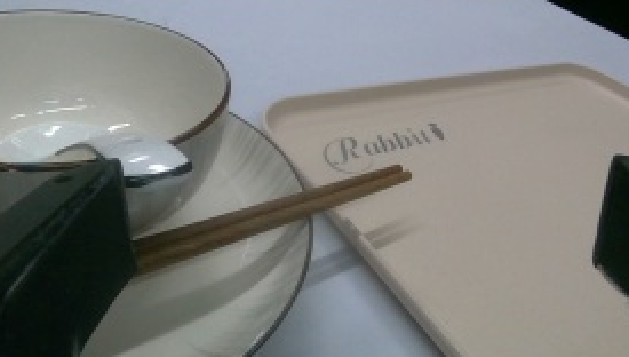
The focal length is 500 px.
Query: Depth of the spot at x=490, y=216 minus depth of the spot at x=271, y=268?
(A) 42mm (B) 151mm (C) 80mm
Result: (C)
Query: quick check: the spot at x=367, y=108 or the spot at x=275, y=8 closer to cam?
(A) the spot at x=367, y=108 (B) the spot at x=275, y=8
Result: (A)
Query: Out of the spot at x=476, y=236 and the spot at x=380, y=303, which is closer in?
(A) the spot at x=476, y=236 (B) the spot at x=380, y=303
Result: (B)
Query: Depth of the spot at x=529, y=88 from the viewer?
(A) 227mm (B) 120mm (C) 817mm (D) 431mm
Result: (D)
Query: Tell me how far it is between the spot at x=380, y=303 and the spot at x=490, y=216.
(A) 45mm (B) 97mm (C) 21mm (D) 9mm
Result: (B)
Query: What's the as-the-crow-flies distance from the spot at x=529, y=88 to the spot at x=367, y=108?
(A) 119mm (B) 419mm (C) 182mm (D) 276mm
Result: (C)
